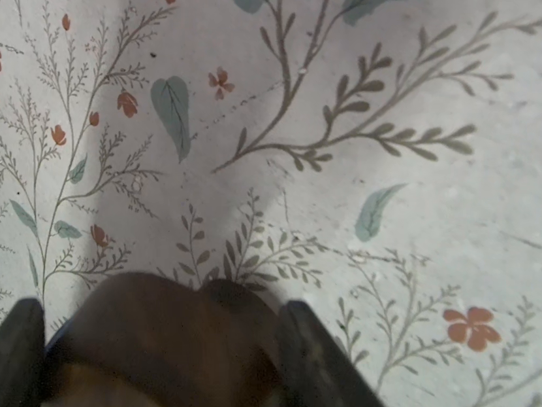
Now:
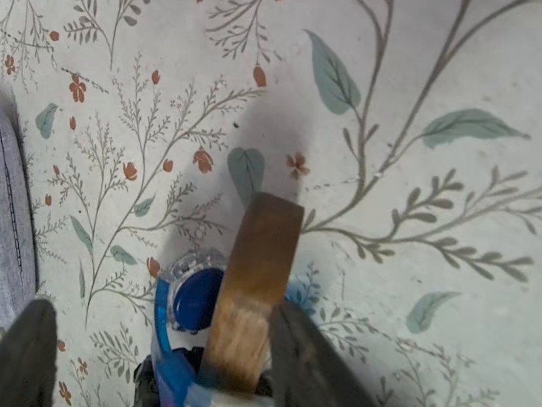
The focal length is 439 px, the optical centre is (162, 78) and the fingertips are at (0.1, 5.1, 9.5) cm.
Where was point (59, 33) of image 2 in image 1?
out of view
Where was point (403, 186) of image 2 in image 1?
[330, 77]
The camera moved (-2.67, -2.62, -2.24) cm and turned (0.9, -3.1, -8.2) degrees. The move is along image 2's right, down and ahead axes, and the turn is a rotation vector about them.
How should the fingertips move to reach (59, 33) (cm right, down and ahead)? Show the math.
Same point in image 1: out of view, so can't triangulate
Depth by eye ≈ 28.1 cm
Right of the camera ≈ -6.6 cm
Down from the camera ≈ -2.7 cm
From the fingertips = (right, down, depth) - fingertips = (-6.6, -2.7, 28.1) - (0.1, 5.1, 9.5) = (-6.7, -7.8, 18.6) cm
Would the fingertips close on that exact spot? no
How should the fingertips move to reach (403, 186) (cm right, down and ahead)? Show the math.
Same point in image 1: (330, 77)
Lens distortion: small, but non-square pixels can throw off triangulation
Depth by eye ≈ 15.6 cm
Right of the camera ≈ 8.6 cm
Down from the camera ≈ 3.6 cm
From the fingertips = (right, down, depth) - fingertips = (8.6, 3.6, 15.6) - (0.1, 5.1, 9.5) = (8.5, -1.5, 6.1) cm
Would the fingertips close on that exact spot? no
